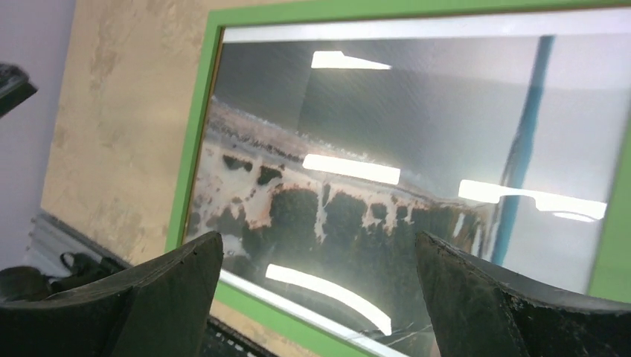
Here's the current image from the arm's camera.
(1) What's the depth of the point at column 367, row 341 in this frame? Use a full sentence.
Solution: The distance between the camera and the point at column 367, row 341 comes out to 11.5 inches.
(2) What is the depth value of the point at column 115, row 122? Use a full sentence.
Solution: In camera coordinates, the point at column 115, row 122 has a depth of 20.6 inches.
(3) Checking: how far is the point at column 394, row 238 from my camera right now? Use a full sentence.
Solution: From the viewpoint of this photo, the point at column 394, row 238 is 11.3 inches away.
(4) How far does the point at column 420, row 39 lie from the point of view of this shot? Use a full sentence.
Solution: From where the picture was taken, the point at column 420, row 39 is about 11.2 inches away.
